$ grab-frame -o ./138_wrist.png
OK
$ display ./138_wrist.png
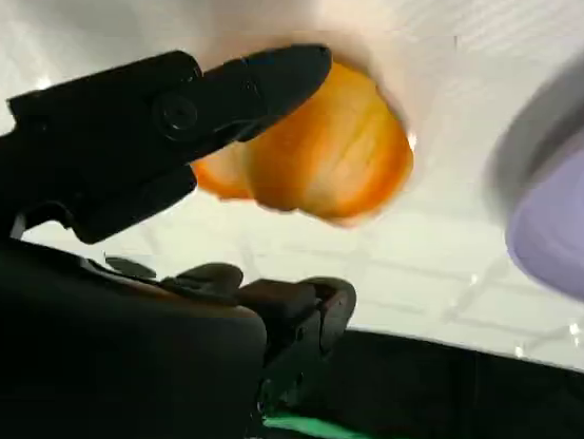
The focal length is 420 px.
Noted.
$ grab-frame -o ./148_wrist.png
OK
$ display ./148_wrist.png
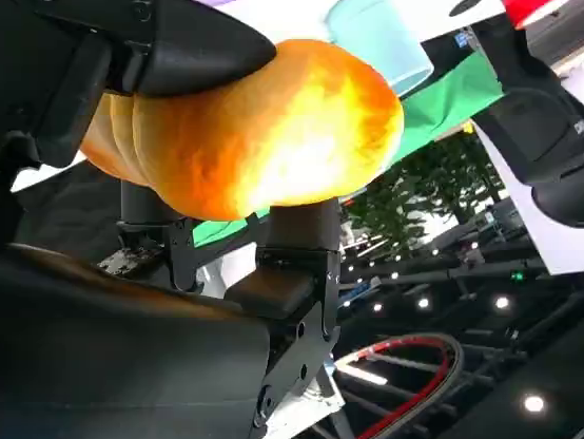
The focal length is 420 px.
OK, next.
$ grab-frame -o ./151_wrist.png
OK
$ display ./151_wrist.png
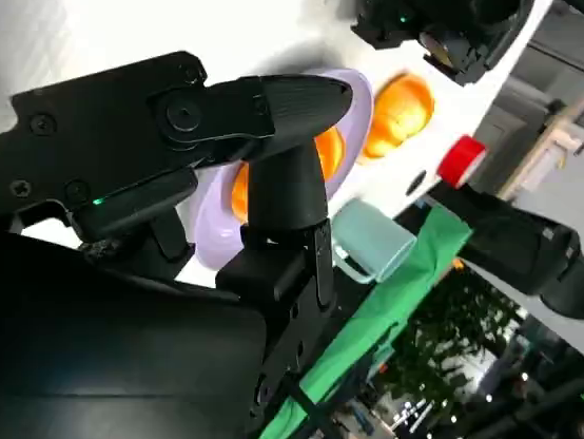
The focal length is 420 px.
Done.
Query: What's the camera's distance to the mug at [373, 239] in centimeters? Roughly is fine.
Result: 54 centimetres
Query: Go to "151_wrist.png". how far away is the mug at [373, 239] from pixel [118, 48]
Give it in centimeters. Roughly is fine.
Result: 41 centimetres
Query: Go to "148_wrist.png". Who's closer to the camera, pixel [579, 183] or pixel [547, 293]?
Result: Pixel [579, 183]
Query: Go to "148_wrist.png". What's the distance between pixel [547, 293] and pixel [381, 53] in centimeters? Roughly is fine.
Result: 526 centimetres
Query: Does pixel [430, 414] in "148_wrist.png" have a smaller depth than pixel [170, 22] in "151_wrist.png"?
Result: No
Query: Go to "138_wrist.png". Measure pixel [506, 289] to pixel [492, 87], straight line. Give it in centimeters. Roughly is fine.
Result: 17 centimetres
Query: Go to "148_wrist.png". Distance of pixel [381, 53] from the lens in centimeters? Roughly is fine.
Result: 38 centimetres
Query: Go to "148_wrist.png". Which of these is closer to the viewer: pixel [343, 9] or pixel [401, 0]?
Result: Pixel [343, 9]
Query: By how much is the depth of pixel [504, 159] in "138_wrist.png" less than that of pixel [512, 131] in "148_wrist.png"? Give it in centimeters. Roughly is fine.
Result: 106 centimetres
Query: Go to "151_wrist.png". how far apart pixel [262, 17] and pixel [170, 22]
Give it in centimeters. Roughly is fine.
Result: 6 centimetres
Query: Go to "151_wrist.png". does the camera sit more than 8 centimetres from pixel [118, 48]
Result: Yes
